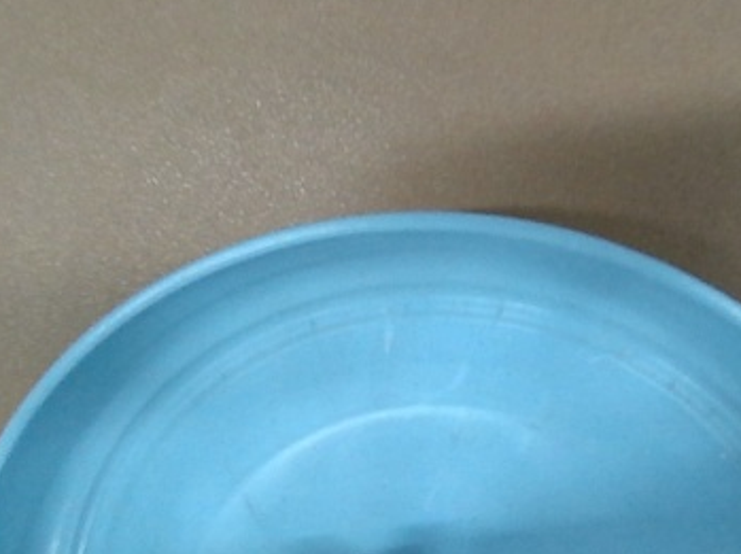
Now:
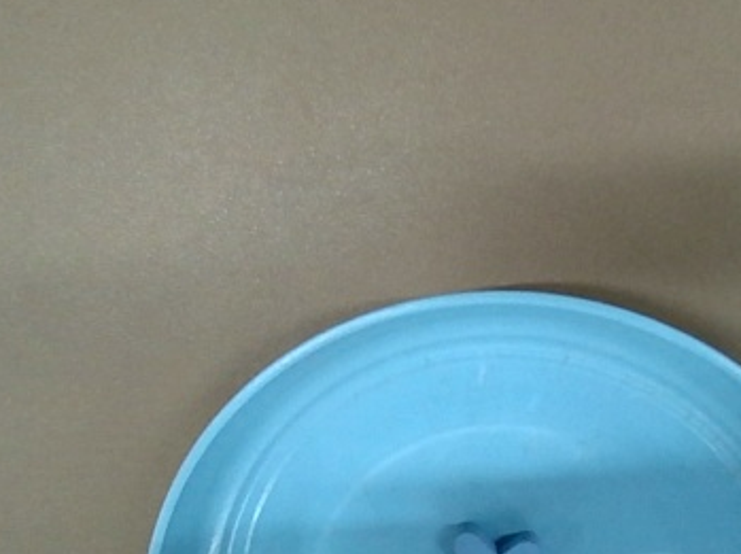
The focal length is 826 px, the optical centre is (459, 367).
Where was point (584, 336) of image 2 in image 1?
[521, 276]
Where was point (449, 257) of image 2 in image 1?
[336, 183]
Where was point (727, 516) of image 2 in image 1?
[731, 518]
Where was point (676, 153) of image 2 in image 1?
[637, 20]
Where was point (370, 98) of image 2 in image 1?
out of view
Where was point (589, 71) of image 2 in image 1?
out of view
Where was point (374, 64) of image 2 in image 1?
out of view
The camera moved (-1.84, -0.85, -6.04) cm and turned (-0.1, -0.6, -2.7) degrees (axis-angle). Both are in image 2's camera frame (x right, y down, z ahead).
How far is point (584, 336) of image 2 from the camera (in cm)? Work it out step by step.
Same point in image 1: (521, 276)
Lens distortion: small
Without the rotation = (521, 276) rotated by (0.1, 0.6, 2.7) degrees = (534, 278)
Disparity in y = 278 − 336 = -58 px
Pixels from centre = 278 − 367 = -89 px
Depth = (focal length × move down − pixels from centre × move ahead) ÷ disparity = (826 × (-0.85) − (-89) × (-6.04)) ÷ (-58) = (-702.1 − 537.56) ÷ (-58) = -1239.66 ÷ (-58) = 21.4 cm
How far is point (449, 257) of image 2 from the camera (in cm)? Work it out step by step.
Same point in image 1: (336, 183)
Lens distortion: small
Without the rotation = (336, 183) rotated by (0.1, 0.6, 2.7) degrees = (354, 176)
Disparity in x = 354 − 449 = -95 px
Pixels from centre = 354 − 459 = -105 px
Depth = (focal length × move right − pixels from centre × move ahead) ÷ disparity = (826 × (-1.84) − (-105) × (-6.04)) ÷ (-95) = (-1519.84 − 634.2) ÷ (-95) = -2154.04 ÷ (-95) = 22.7 cm
